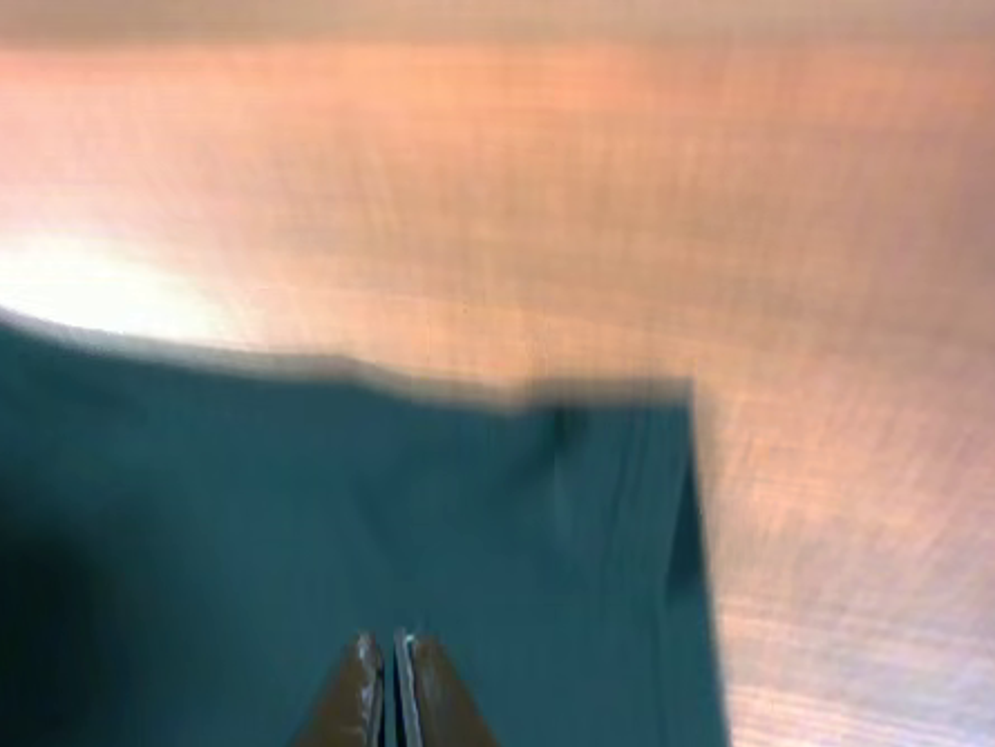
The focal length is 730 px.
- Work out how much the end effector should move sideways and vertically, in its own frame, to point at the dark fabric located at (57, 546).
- In the end effector's frame, pointing the fingers straight at the dark fabric located at (57, 546) calls for a shift of 14.2 centimetres left and 10.4 centimetres down.
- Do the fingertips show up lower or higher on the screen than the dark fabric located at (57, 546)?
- The fingertips are lower in the image.
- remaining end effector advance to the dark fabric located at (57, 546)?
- The fingertips would draw level with the dark fabric located at (57, 546) after a forward move of 16.8 centimetres.
